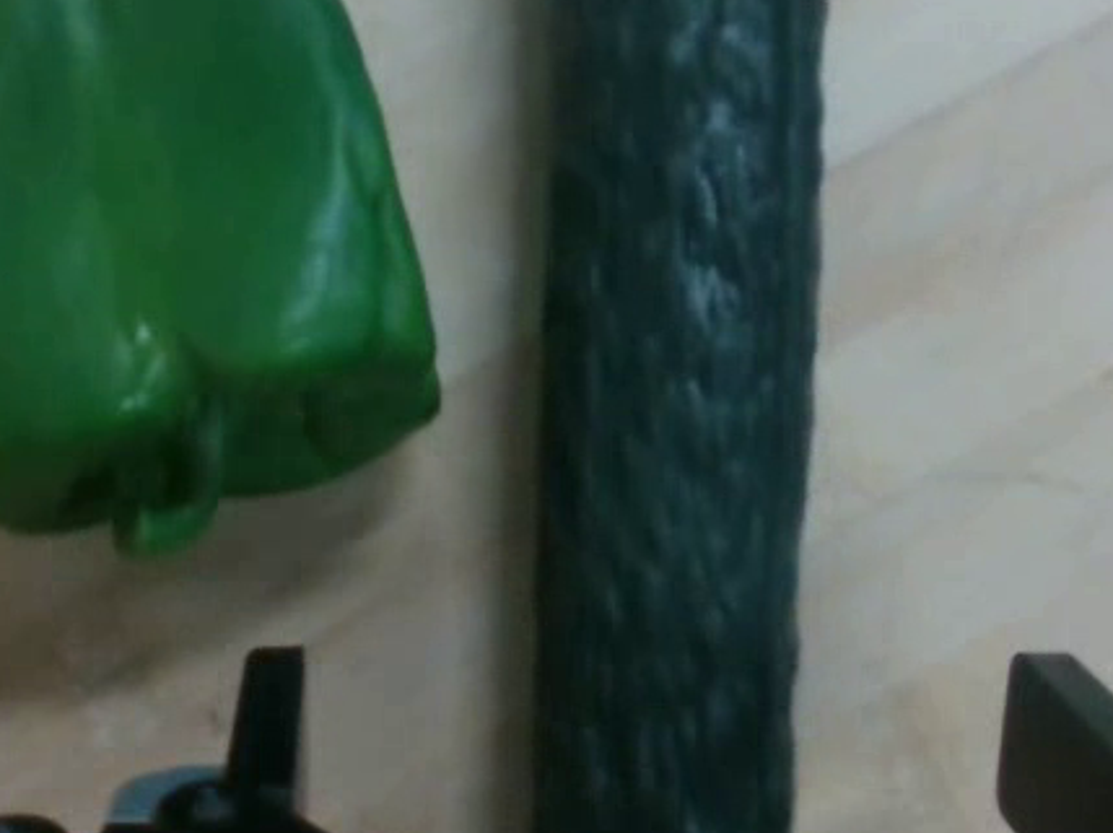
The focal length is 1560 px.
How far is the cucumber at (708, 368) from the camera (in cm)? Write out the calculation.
True size ≈ 3.6 cm
Endpoints: (542, 364), (810, 371)
Size in the image = √((810 - 542)² + (371 - 364)²) = 268 px
Distance = focal length · true size / size in the image = 1560 · 3.6 / 268 = 21.0 cm
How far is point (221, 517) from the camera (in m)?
0.24
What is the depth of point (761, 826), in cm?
20.0
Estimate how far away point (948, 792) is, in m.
0.23
